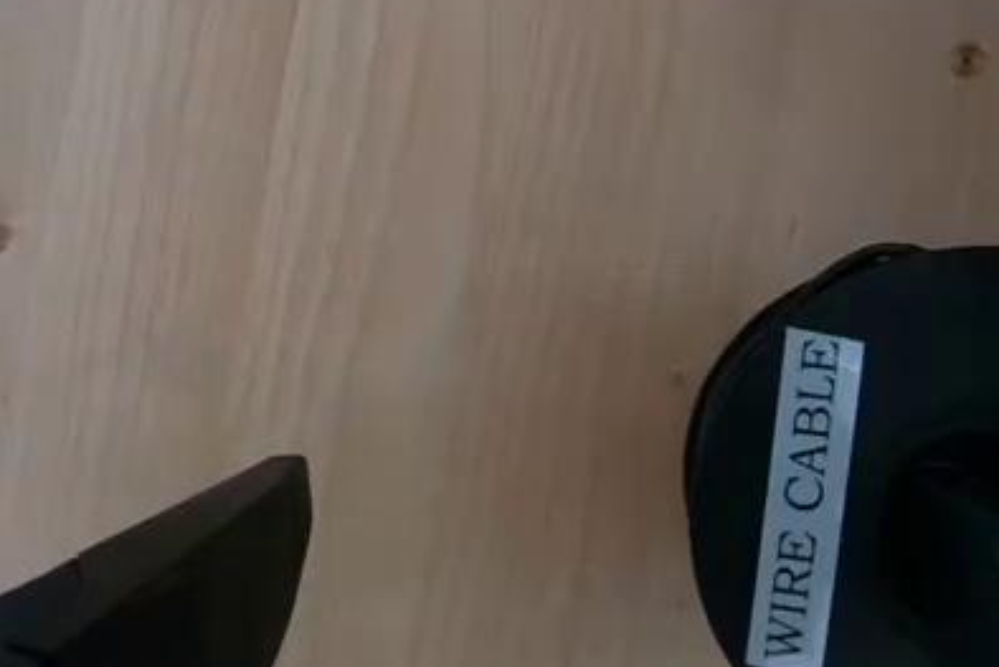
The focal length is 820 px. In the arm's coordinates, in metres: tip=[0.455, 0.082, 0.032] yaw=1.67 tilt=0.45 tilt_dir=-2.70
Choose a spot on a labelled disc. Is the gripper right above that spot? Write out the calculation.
Labelled disc: at (931, 358)
Spot straight below the gripper: (619, 479)
Error right in the picture ≈ 0.040 m
Error up in the picture ≈ 0.017 m
Picture right, in the arm's axes = (cos(yaw), sin(yaw)) = (cos(1.67), sin(1.67)) = (-0.099, 0.995)
Picture up, in the arm's axes = (-sin(yaw), cos(yaw)) = (-0.995, -0.099)
Move = error right * picture right + error up * picture up = 0.040 * (-0.099, 0.995) + 0.017 * (-0.995, -0.099) = (-0.021, 0.038) m
Goal = tip + move = (0.455, 0.082) + (-0.021, 0.038) = (0.434, 0.120) m
Distance to move = sqrt((-0.021)^2 + 0.038^2) = 0.043 m
Lined up (within 0.02 m)? 0.043 >= 0.02, so no
